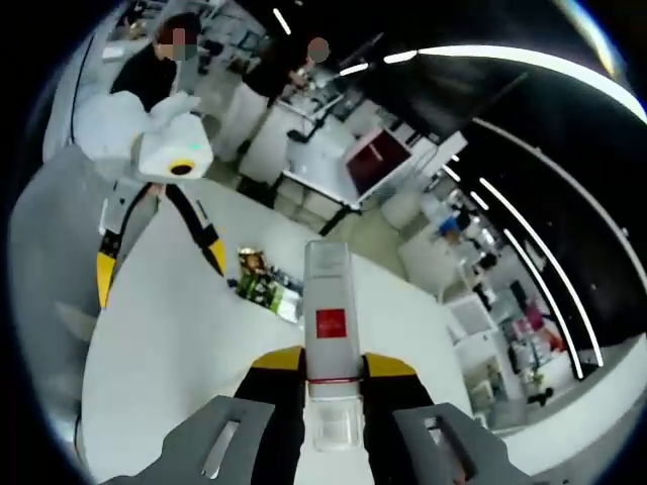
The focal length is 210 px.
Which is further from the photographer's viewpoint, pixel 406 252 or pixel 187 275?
pixel 406 252

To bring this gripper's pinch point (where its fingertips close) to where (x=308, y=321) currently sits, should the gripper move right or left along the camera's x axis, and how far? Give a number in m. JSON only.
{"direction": "left", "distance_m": 0.025}

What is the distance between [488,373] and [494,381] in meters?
0.14

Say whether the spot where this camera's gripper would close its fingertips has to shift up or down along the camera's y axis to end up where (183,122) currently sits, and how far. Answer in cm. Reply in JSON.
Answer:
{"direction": "up", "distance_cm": 16.8}

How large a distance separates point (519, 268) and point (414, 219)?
2278mm

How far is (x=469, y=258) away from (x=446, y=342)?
245.8cm

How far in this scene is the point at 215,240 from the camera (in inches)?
9.24

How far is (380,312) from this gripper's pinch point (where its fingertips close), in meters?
0.54

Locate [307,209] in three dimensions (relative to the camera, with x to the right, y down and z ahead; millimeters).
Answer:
(-273, -410, 2004)

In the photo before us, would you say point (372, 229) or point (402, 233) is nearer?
point (372, 229)

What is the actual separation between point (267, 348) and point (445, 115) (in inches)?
23.84

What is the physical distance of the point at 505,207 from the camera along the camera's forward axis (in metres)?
3.25

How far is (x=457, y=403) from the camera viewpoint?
1.922 ft

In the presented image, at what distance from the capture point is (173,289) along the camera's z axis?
277 mm

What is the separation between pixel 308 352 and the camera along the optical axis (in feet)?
0.32

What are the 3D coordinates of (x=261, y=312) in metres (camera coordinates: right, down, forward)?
(-0.141, 0.113, 0.375)

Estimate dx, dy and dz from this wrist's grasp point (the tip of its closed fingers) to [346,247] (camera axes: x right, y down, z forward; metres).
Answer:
(-0.005, -0.059, 0.001)

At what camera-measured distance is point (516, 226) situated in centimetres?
307.0

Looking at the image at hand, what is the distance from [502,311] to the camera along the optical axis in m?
2.86

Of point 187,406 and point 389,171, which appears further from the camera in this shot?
point 389,171

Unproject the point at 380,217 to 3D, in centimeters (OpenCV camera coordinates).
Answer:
(75.8, -60.1, 360.7)

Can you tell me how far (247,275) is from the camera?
40.0cm

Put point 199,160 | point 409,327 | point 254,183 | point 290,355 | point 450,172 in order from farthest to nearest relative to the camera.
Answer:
1. point 450,172
2. point 254,183
3. point 409,327
4. point 199,160
5. point 290,355

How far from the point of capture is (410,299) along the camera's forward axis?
2.759 feet

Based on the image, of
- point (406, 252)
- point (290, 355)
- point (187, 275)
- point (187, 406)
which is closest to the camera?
point (290, 355)

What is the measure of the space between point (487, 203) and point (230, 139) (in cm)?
450.6

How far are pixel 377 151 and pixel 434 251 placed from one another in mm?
2318
